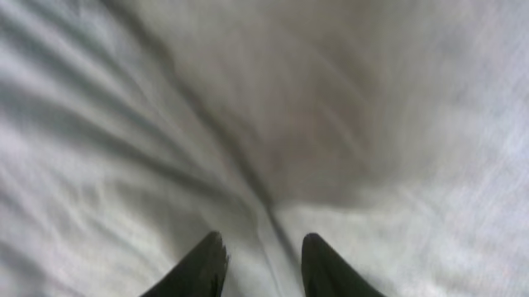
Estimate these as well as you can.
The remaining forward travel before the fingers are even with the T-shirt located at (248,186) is 1.1 inches.
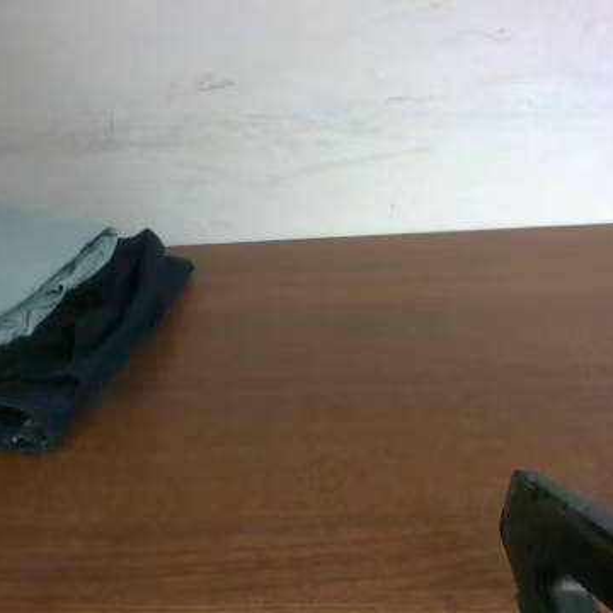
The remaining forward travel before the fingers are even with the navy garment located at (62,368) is 9.3 inches.
